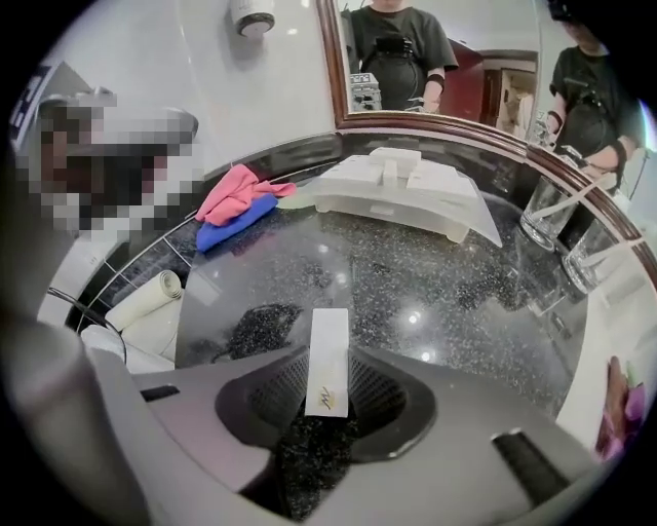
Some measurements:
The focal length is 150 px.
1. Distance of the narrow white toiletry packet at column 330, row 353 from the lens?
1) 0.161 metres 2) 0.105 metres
2
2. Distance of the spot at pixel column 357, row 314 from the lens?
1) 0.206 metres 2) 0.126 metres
2
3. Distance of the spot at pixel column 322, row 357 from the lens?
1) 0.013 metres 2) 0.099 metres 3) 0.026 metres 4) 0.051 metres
2
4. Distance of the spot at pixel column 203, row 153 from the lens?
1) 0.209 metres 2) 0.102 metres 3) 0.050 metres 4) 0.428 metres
1
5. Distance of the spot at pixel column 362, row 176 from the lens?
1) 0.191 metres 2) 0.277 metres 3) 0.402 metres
1
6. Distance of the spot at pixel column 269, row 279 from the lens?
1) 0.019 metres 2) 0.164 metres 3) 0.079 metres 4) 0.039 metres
2
